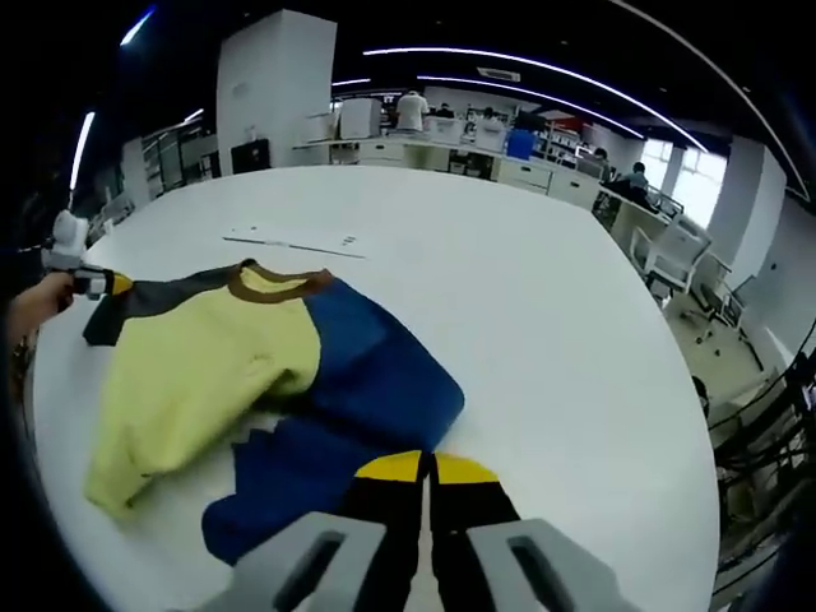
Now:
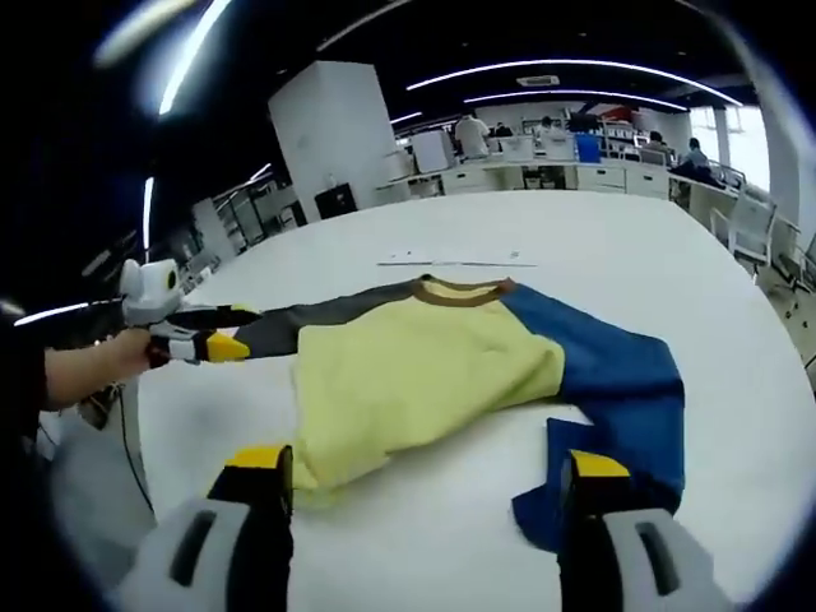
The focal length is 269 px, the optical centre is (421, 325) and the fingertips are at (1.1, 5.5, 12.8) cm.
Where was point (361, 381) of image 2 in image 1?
[149, 383]
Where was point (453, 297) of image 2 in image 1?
[260, 291]
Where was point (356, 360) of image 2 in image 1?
[151, 357]
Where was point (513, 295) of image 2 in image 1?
[322, 292]
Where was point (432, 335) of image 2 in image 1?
[218, 337]
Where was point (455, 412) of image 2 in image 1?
[204, 426]
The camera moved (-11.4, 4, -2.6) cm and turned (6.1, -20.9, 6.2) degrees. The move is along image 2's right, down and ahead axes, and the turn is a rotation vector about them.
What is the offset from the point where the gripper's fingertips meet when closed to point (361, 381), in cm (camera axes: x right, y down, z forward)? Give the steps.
Same point in image 1: (149, 383)
Lens distortion: too large to triangulate
Depth by eye ≈ 24.2 cm
Right of the camera ≈ -5.6 cm
Down from the camera ≈ 5.2 cm
From the fingertips = (right, down, depth) − fingertips = (-5.6, 5.2, 24.2) − (1.1, 5.5, 12.8) = (-6.7, -0.3, 11.4) cm
Is that point where the fingertips would close? no
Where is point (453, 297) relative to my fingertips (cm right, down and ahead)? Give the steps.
Same point in image 1: (260, 291)
Lens distortion: too large to triangulate
Depth by eye ≈ 32.5 cm
Right of the camera = (x − centre x) × depth ÷ focal length = (453 − 421) × 32.5 ÷ 269 = 3.9 cm
Down from the camera = (y − centre y) × depth ÷ focal length = (297 − 325) × 32.5 ÷ 269 = -3.4 cm
From the fingertips = (right, down, depth) − fingertips = (3.9, -3.4, 32.5) − (1.1, 5.5, 12.8) = (2.8, -8.9, 19.7) cm
Is that point where the fingertips would close? no
